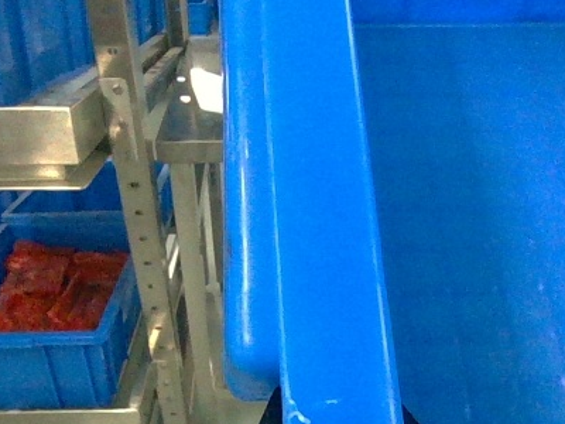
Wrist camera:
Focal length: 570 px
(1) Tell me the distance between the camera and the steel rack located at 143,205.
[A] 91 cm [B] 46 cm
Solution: A
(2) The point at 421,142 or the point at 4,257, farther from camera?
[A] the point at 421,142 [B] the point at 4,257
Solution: B
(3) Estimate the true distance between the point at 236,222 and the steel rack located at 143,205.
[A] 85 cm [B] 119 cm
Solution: A
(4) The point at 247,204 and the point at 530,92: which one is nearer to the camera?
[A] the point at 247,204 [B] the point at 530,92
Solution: A
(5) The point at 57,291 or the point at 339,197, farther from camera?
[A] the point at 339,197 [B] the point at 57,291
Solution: B
